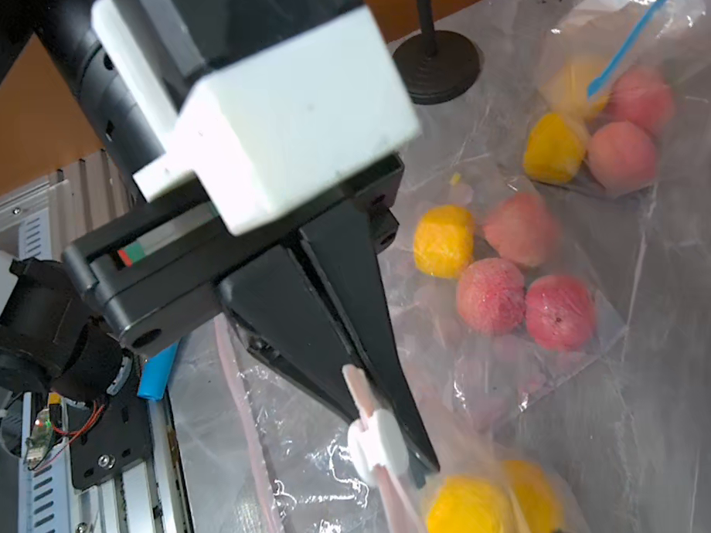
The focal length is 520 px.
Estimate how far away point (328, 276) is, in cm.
14.4
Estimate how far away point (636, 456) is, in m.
0.408
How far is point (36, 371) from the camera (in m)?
0.430
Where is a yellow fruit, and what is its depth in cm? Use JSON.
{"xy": [443, 231], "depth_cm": 47.5}
